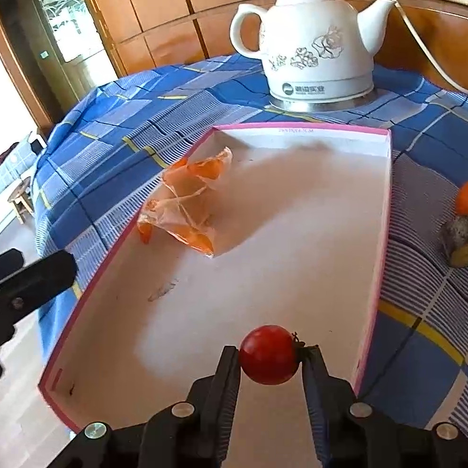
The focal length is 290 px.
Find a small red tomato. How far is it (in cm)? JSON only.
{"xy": [269, 361], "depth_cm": 10.8}
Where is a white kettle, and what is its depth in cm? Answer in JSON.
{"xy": [314, 45], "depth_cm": 24.9}
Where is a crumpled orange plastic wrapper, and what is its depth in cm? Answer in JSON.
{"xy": [184, 204], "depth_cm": 19.1}
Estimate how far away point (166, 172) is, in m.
0.201
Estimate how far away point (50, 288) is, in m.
0.103
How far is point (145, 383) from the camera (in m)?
0.164
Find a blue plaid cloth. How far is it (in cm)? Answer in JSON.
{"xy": [441, 325], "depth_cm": 14.4}
